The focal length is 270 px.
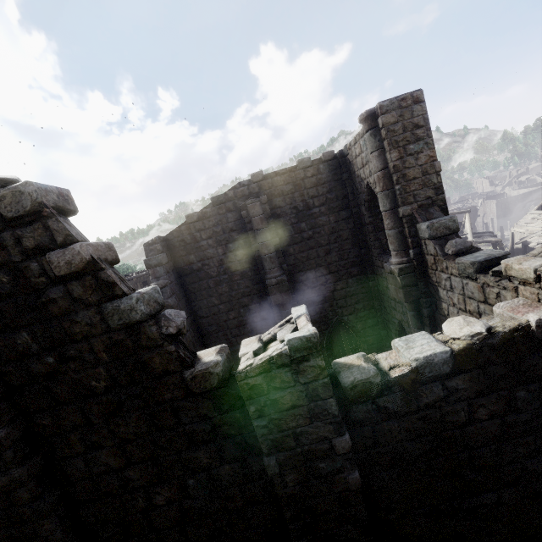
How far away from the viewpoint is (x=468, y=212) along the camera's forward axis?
33.1 metres

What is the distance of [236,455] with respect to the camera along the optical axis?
15.2ft

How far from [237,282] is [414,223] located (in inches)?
331

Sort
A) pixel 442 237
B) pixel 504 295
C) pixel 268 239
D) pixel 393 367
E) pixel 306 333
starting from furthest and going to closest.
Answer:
pixel 268 239 → pixel 442 237 → pixel 504 295 → pixel 393 367 → pixel 306 333

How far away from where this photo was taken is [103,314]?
415 centimetres

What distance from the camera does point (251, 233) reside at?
12969mm

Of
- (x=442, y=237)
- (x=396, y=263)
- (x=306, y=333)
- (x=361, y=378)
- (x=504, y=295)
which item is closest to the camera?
(x=306, y=333)

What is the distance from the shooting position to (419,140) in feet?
25.6

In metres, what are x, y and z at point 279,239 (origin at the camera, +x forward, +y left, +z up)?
(13.32, -0.44, 1.56)

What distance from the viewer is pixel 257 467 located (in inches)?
184

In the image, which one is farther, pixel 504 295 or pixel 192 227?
pixel 192 227

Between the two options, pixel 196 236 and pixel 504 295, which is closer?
pixel 504 295

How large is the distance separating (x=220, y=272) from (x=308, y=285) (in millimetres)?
4489

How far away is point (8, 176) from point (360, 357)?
246 inches

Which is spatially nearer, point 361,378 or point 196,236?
point 361,378

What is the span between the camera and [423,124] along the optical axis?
25.4 feet

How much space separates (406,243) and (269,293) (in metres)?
6.47

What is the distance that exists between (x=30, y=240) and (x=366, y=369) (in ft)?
18.1

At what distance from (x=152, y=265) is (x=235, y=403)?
929cm

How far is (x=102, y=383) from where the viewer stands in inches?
172

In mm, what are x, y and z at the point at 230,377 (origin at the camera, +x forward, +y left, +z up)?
(4797, 712, -1881)

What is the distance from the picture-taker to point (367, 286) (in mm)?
13664

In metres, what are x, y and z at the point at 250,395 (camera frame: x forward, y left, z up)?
(4.00, 0.31, -1.83)
